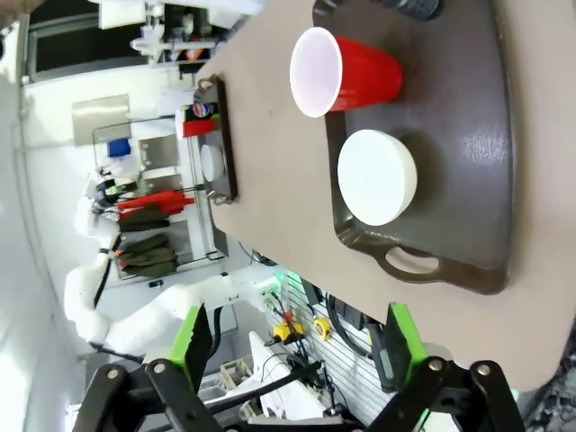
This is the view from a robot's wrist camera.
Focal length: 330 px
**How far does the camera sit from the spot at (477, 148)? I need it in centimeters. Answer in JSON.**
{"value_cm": 29.2}

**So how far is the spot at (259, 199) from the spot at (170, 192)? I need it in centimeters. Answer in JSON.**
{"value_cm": 357.7}

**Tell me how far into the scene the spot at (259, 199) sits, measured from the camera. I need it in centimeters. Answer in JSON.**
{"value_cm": 82.1}

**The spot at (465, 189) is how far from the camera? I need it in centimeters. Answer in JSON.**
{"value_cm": 31.7}

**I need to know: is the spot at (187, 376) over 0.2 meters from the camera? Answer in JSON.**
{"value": false}

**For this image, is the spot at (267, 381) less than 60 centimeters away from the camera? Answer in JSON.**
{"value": false}

